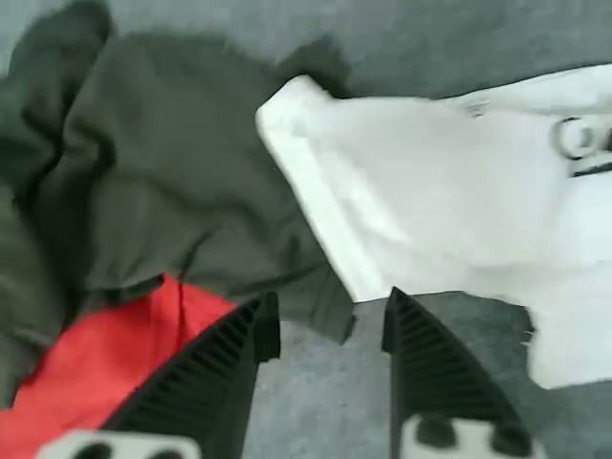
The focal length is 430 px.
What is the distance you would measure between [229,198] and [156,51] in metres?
0.085

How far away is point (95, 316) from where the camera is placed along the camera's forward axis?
0.730ft

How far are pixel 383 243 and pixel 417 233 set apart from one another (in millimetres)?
17

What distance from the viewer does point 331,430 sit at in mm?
258

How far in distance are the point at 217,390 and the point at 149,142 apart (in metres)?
0.180

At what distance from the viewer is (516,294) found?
0.214 metres

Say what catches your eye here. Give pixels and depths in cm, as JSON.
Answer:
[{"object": "red shirt", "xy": [97, 374], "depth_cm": 22.1}, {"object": "dark olive shirt", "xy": [144, 172], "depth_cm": 23.5}]

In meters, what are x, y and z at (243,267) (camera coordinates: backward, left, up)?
(-0.235, 0.033, -0.020)

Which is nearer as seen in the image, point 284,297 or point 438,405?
point 438,405

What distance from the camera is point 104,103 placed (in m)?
0.227

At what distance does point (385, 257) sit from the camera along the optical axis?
21.2cm

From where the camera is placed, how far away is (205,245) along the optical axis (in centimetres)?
23.1

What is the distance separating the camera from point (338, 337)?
232 millimetres

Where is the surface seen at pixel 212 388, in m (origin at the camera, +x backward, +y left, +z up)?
(-0.091, 0.019, -0.033)

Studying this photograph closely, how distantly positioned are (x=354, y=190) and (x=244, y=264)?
0.073 metres

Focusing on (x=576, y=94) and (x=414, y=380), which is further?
(x=576, y=94)

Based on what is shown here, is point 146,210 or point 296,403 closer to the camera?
point 146,210

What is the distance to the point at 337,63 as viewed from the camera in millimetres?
239
